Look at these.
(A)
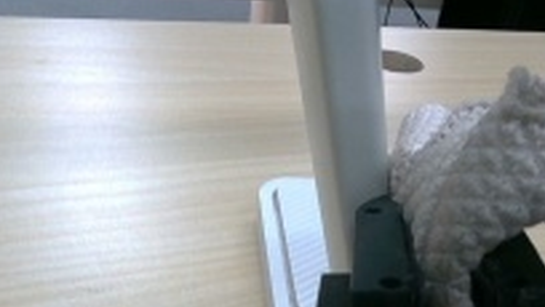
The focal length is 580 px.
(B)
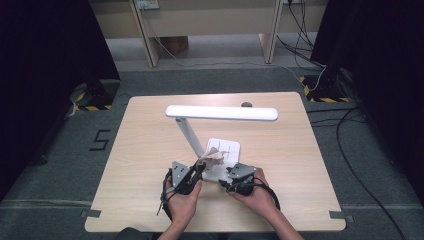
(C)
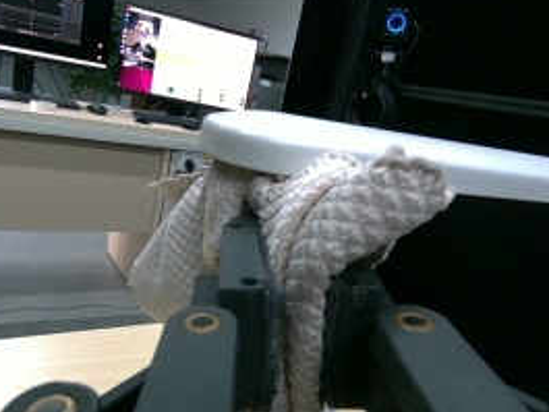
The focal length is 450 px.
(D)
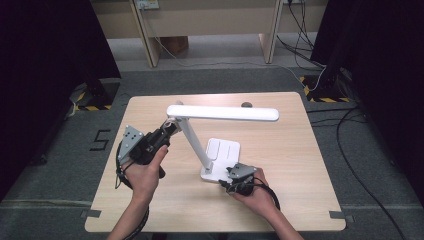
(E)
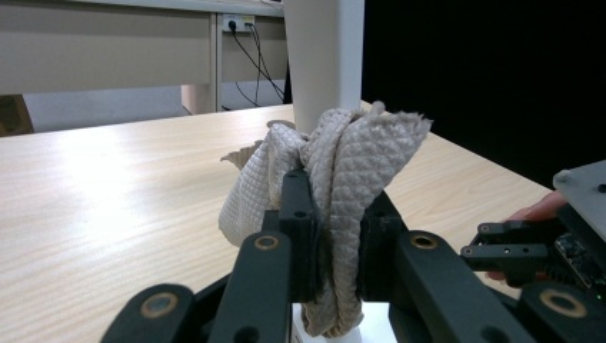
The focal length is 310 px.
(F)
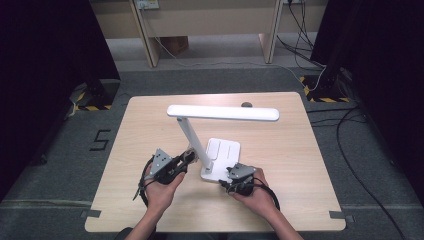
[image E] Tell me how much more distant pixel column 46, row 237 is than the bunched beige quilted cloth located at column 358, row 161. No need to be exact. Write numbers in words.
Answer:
Seven inches.
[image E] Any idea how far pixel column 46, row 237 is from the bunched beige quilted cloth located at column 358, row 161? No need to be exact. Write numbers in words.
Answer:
Eleven inches.
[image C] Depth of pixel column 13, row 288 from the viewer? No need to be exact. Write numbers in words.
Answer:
Sixty-nine inches.
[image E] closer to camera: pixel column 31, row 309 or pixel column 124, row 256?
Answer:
Pixel column 31, row 309.
